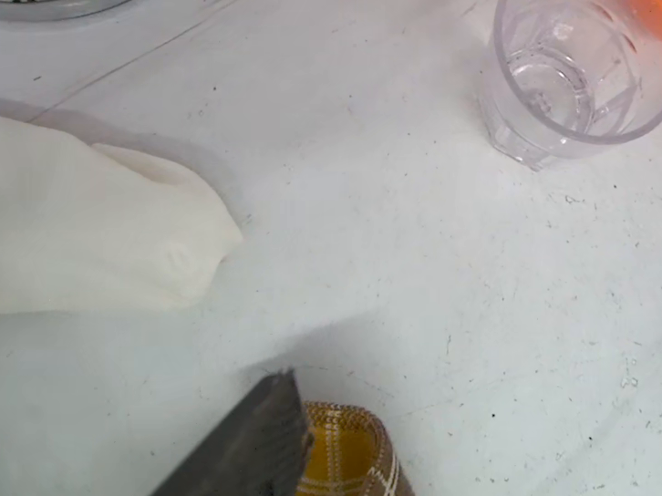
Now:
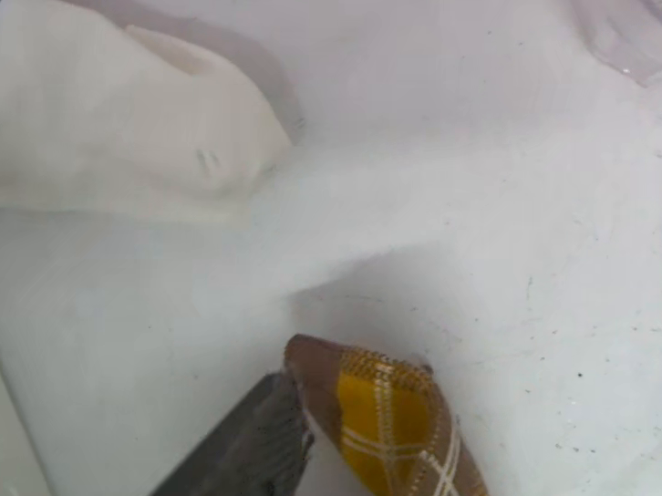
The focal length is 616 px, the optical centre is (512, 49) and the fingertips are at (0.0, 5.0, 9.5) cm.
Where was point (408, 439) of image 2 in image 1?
[354, 473]
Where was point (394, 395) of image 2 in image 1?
[342, 435]
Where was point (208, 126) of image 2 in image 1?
[171, 227]
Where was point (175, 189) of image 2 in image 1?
[138, 284]
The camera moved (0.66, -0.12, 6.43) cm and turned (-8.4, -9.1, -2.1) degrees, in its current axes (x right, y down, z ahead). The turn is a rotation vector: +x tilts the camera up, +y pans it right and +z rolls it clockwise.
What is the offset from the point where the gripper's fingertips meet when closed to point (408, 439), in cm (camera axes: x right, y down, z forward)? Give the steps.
In image 1: (354, 473)
Lens distortion: small
Without the rotation = (354, 473) rotated by (8.4, 9.1, 2.1) degrees = (451, 338)
Parallax in y = 338 - 439 = -101 px
Pixels from centre = 338 - 49 = 289 px
Depth = (focal length * move down - pixels from centre * move ahead) / parallax = (616 * (-0.12) - 289 * 6.43) / (-101) = (-73.92 - 1858.27) / (-101) = -1932.19 / (-101) = 19.1 cm
Right of the camera ≈ -3.3 cm
Down from the camera ≈ 11.4 cm
Offset = (right, down, depth) - fingertips = (-3.3, 11.4, 19.1) - (0.0, 5.0, 9.5) = (-3.3, 6.4, 9.6) cm
Between the fingers? no
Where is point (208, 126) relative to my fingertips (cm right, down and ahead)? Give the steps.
In image 1: (171, 227)
Lens distortion: small
Without the rotation = (171, 227) rotated by (8.4, 9.1, 2.1) degrees = (293, 114)
Parallax in x = 293 - 208 = 85 px
Pixels from centre = 293 - 512 = -219 px
Depth = (focal length * move right - pixels from centre * move ahead) / parallax = (616 * 0.66 - (-219) * 6.43) / 85 = (406.56 - (-1408.17)) / 85 = 1814.73 / 85 = 21.3 cm
Right of the camera ≈ -10.6 cm
Down from the camera ≈ 2.5 cm
Offset = (right, down, depth) - fingertips = (-10.6, 2.5, 21.3) - (0.0, 5.0, 9.5) = (-10.6, -2.5, 11.8) cm
Between the fingers? no
